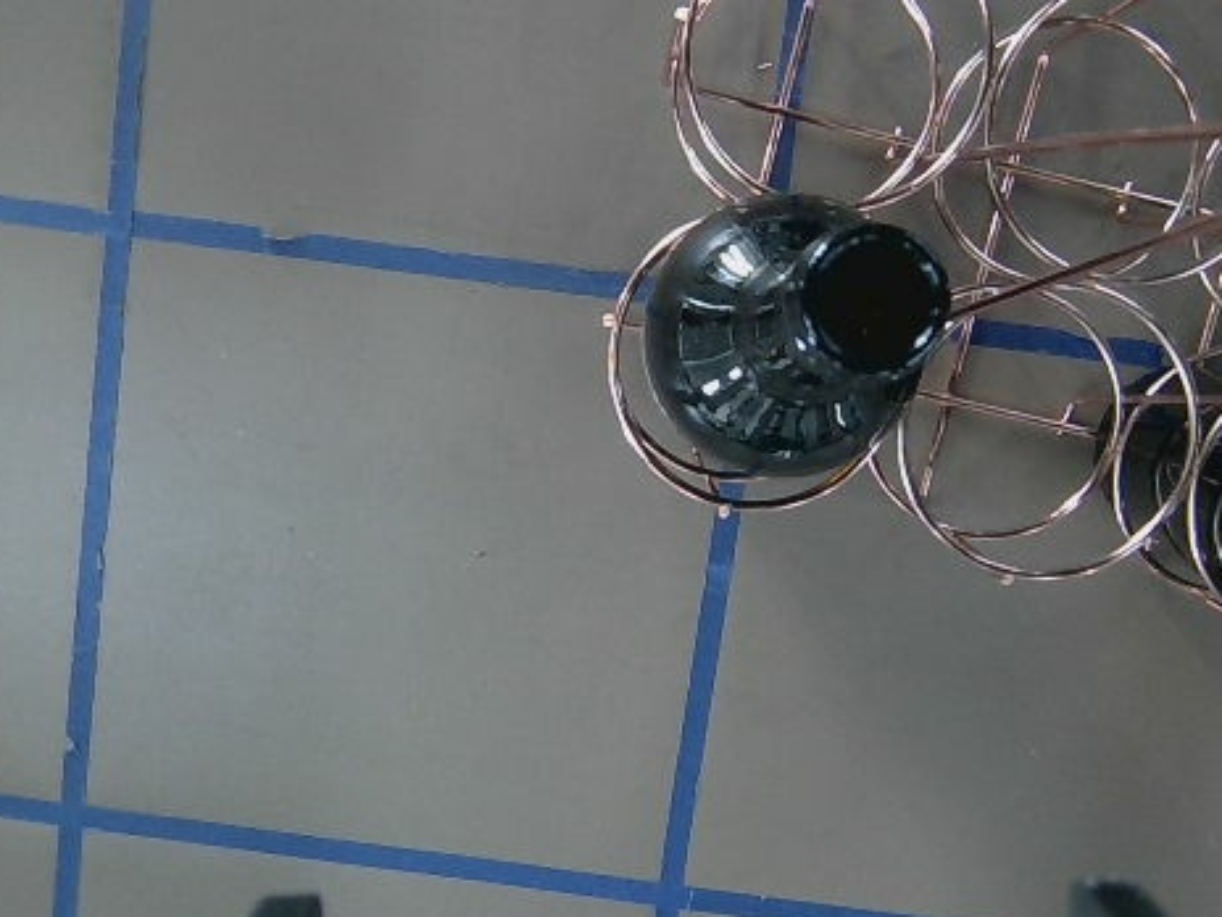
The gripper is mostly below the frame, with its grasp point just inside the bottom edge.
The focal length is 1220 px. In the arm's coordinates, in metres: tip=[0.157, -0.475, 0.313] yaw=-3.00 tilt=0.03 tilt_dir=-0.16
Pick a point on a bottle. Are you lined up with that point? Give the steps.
Bottle: at (794, 312)
Spot straight below the gripper: (658, 547)
Gap right in the image ≈ 0.021 m
Gap up in the image ≈ 0.081 m
Image right, in the arm's axes = (cos(yaw), sin(yaw)) = (cos(-3.00), sin(-3.00)) = (-0.990, -0.141)
Image up, in the arm's axes = (-sin(yaw), cos(yaw)) = (0.141, -0.990)
Move = gap right × image right + gap up × image up = 0.021 × (-0.990, -0.141) + 0.081 × (0.141, -0.990) = (-0.009, -0.083) m
Target = tip + move = (0.157, -0.475) + (-0.009, -0.083) = (0.148, -0.558) m
Length of the move = √((-0.009)² + (-0.083)²) = 0.083 m
Lined up (within 0.02 m)? 0.083 ≥ 0.02, so no
